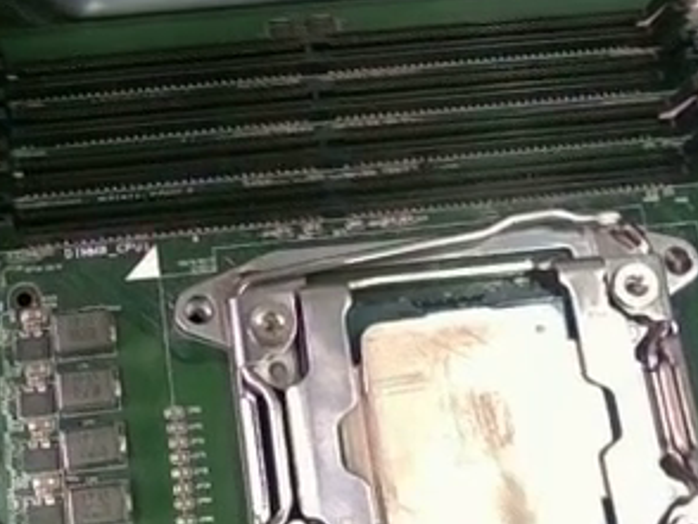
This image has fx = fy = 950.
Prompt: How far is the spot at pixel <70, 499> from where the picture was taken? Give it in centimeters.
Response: 15.8 centimeters

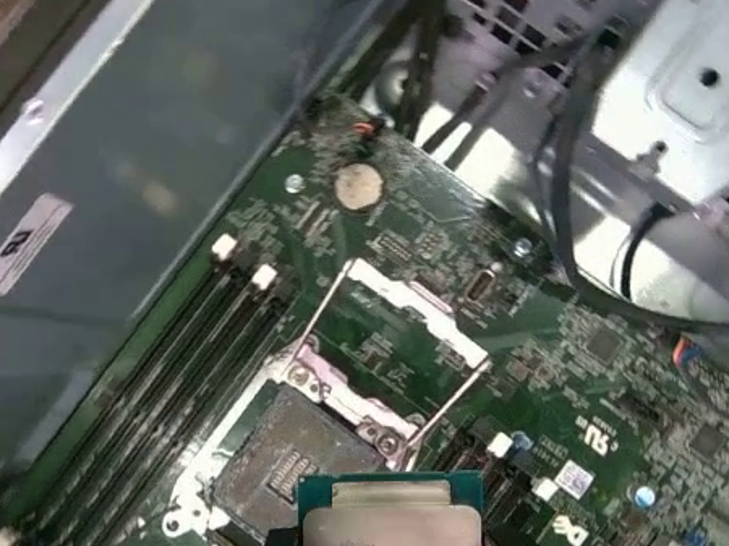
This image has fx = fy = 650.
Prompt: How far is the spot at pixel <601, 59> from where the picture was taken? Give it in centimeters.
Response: 21.7 centimeters

